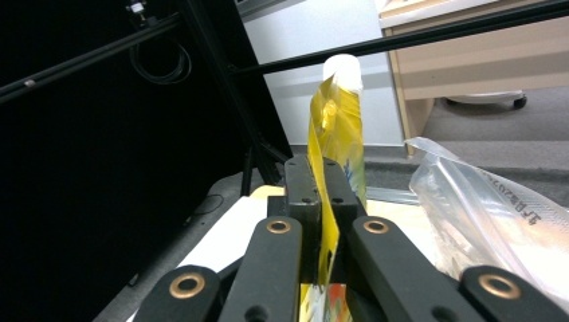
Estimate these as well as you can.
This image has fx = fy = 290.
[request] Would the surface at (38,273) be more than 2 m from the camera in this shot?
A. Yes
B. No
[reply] B
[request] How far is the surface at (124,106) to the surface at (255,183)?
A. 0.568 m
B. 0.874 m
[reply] B
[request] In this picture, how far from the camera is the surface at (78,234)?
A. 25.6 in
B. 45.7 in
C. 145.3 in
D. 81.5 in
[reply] B
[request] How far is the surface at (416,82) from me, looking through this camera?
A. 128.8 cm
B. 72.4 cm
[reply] A
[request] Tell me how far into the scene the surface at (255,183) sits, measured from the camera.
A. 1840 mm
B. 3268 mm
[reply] A
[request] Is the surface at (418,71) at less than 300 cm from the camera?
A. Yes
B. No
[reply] A
